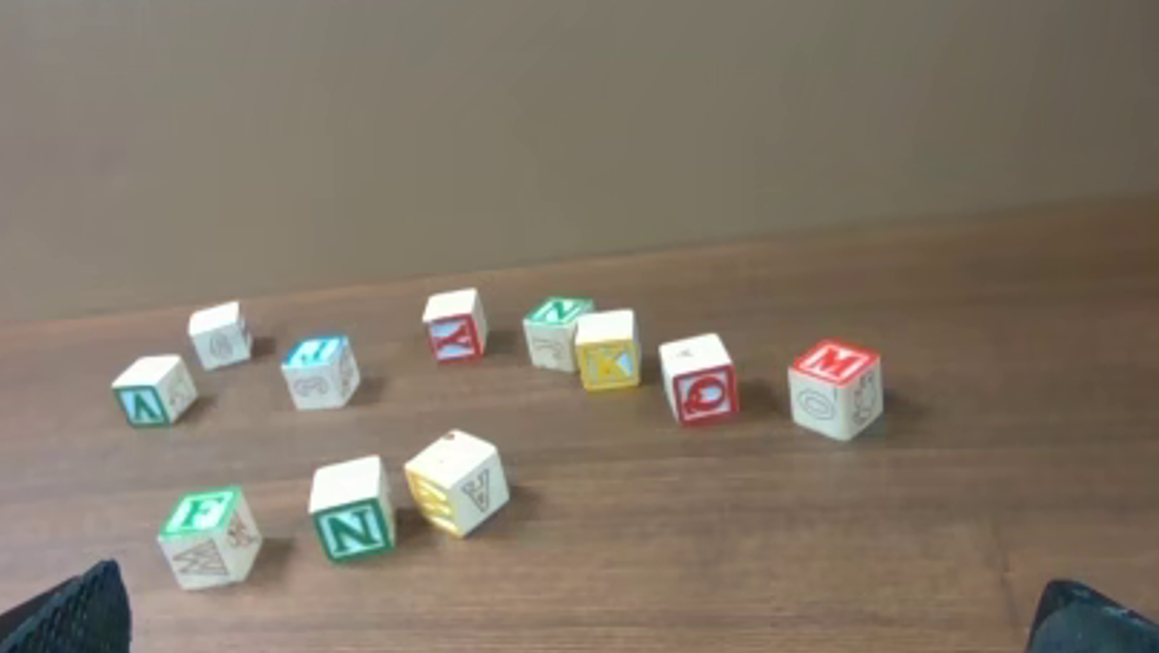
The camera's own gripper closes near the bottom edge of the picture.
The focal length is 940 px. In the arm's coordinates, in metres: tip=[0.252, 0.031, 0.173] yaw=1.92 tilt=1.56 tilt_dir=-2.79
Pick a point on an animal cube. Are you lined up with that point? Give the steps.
Animal cube: pixel (455, 473)
Going straight down, the gripper lands: below the image
Gap right in the image ~ -0.083 m
Gap up in the image ~ 0.252 m
Image right, in the arm's axes = (cos(yaw), sin(yaw)) = (cos(1.92), sin(1.92)) = (-0.342, 0.940)
Image up, in the arm's axes = (-sin(yaw), cos(yaw)) = (-0.940, -0.342)
Move = gap right * image right + gap up * image up = -0.083 * (-0.342, 0.940) + 0.252 * (-0.940, -0.342) = (-0.208, -0.164) m
New position = tip + move = (0.252, 0.031) + (-0.208, -0.164) = (0.044, -0.133) m
Distance to move = sqrt((-0.208)**2 + (-0.164)**2) = 0.265 m
Lined up (within 0.02 m)? 0.265 >= 0.02, so no
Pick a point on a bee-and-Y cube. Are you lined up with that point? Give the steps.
Bee-and-Y cube: pixel (214, 533)
Going straight down, the gripper lands: below the image
Gap right in the image ~ -0.186 m
Gap up in the image ~ 0.237 m
Image right, in the arm's axes = (cos(yaw), sin(yaw)) = (cos(1.92), sin(1.92)) = (-0.342, 0.940)
Image up, in the arm's axes = (-sin(yaw), cos(yaw)) = (-0.940, -0.342)
Move = gap right * image right + gap up * image up = -0.186 * (-0.342, 0.940) + 0.237 * (-0.940, -0.342) = (-0.159, -0.256) m
New position = tip + move = (0.252, 0.031) + (-0.159, -0.256) = (0.093, -0.225) m
Distance to move = sqrt((-0.159)**2 + (-0.256)**2) = 0.301 m
Lined up (within 0.02 m)? 0.301 >= 0.02, so no
